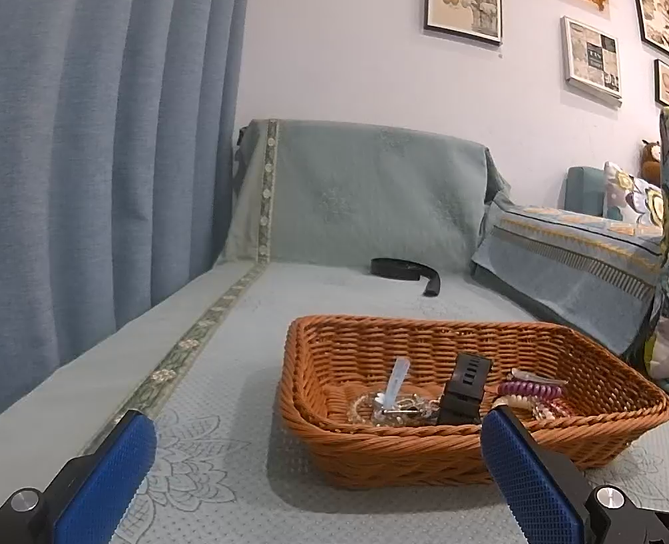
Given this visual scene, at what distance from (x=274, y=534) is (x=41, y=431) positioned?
0.698 feet

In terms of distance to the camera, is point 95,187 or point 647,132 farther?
point 647,132

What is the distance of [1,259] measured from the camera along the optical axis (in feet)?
1.147

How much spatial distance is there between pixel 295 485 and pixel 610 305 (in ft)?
1.986

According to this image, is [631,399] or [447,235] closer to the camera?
[631,399]

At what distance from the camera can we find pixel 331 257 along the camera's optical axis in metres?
1.187

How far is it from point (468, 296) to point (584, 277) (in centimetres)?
27.4

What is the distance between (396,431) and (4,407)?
1.523 ft

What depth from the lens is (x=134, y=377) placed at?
1.184 feet

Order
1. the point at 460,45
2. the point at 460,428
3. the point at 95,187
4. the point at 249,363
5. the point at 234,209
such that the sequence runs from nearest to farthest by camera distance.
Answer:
the point at 460,428 < the point at 249,363 < the point at 95,187 < the point at 234,209 < the point at 460,45

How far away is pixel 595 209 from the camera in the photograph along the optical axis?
125.2 cm

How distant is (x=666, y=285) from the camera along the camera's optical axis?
1.396 ft

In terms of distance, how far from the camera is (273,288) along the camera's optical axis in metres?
0.789

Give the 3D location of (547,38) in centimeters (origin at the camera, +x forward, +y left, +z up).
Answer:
(129.6, -86.4, 95.5)

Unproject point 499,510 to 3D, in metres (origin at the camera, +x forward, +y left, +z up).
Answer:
(0.209, -0.105, -0.146)

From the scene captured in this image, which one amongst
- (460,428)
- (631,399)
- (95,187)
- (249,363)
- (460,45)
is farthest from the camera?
(460,45)

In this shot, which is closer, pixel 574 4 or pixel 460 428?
pixel 460 428

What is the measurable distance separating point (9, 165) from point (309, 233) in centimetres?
90.0

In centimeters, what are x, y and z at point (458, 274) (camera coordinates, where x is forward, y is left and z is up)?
(119.4, -37.2, -0.4)

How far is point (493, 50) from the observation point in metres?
1.310

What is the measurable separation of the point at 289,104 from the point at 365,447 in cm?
133.6

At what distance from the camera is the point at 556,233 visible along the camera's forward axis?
82.9 centimetres

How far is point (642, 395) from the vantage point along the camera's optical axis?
25.0cm
